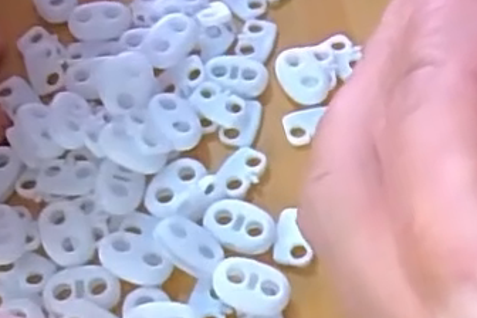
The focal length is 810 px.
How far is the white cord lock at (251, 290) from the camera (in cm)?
23.0
